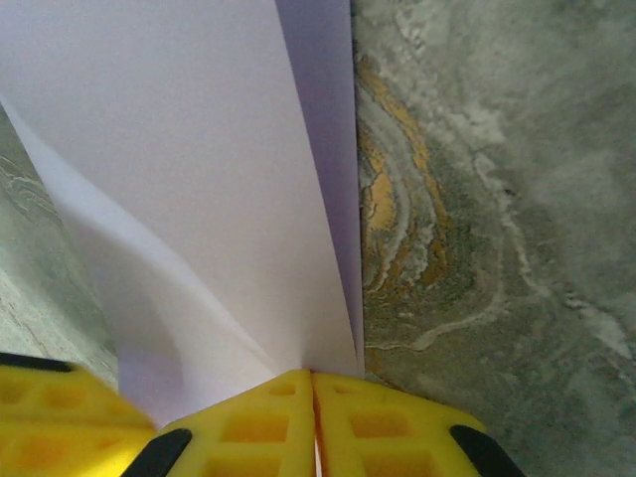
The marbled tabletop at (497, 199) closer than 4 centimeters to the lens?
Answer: no
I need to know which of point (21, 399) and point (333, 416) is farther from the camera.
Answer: point (21, 399)
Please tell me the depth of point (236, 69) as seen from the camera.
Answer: 6.5 centimeters
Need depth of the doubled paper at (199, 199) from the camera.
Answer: 8.3 centimeters
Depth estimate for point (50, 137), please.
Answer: 10.4 centimeters
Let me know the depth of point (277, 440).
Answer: 7.1 centimeters
